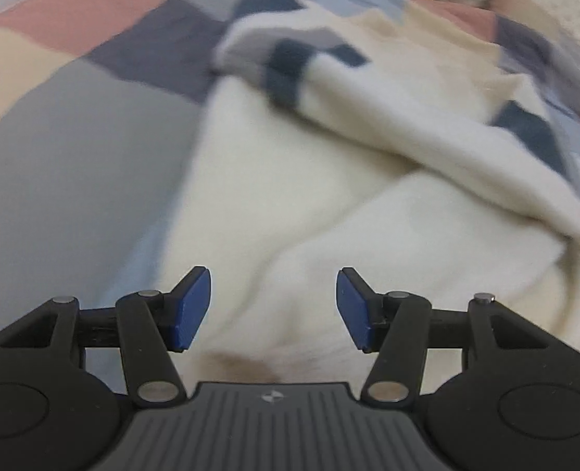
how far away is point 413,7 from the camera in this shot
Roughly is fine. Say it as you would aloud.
twenty-seven inches
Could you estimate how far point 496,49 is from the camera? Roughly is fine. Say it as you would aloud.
twenty-nine inches
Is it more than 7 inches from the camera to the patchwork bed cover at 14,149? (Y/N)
Y
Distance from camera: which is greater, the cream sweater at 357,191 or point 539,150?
point 539,150
